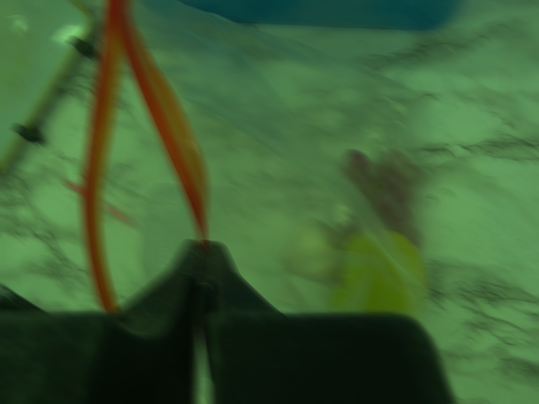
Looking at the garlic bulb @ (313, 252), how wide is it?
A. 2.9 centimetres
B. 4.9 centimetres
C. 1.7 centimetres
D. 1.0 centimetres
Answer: B
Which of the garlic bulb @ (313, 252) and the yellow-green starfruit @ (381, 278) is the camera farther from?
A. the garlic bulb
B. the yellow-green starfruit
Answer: A
